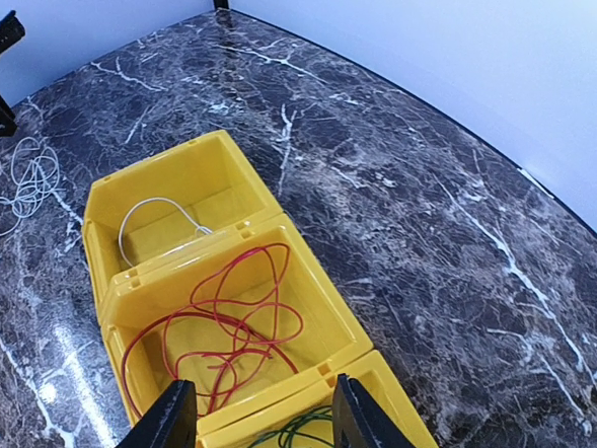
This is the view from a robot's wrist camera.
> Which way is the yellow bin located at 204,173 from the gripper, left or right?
left
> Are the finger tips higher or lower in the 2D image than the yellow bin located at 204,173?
lower
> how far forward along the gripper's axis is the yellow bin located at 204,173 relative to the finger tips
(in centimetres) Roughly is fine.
roughly 27 centimetres
